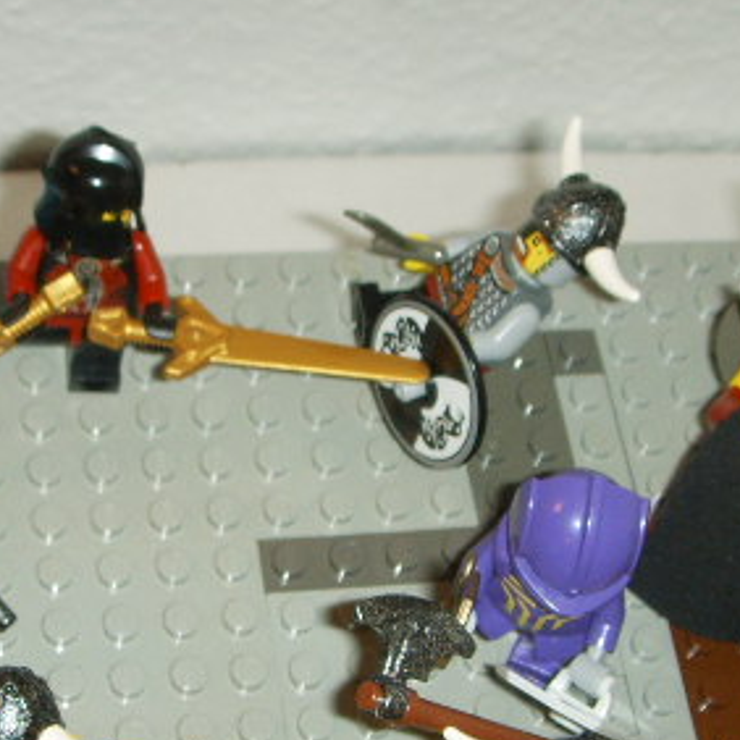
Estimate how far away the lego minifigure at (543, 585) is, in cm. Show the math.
Opposite edges: (599, 472), (551, 714)
Actual size ~ 3.1 cm
Size in the image = sqrt((599 - 551)**2 + (714 - 472)**2) = 247 px
Focal length ~ 1890 px
Depth = focal length * actual size / size in the image = 1890 * 3.1 / 247 = 23.7 cm
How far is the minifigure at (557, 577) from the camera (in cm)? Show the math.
Opposite edges: (546, 473), (546, 685)
Actual size ~ 2.7 cm
Size in the image = 685 - 473 = 212 px
Depth = focal length * actual size / size in the image = 1890 * 2.7 / 212 = 24.1 cm
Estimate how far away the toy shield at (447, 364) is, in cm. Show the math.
Opposite edges: (407, 295), (445, 469)
Actual size ~ 2.4 cm
Size in the image = sqrt((445 - 407)**2 + (469 - 295)**2) = 178 px
Depth = focal length * actual size / size in the image = 1890 * 2.4 / 178 = 25.5 cm
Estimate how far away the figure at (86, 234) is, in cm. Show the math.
Opposite edges: (86, 127), (86, 392)
Actual size ~ 3.6 cm
Size in the image = 392 - 127 = 265 px
Depth = focal length * actual size / size in the image = 1890 * 3.6 / 265 = 25.7 cm
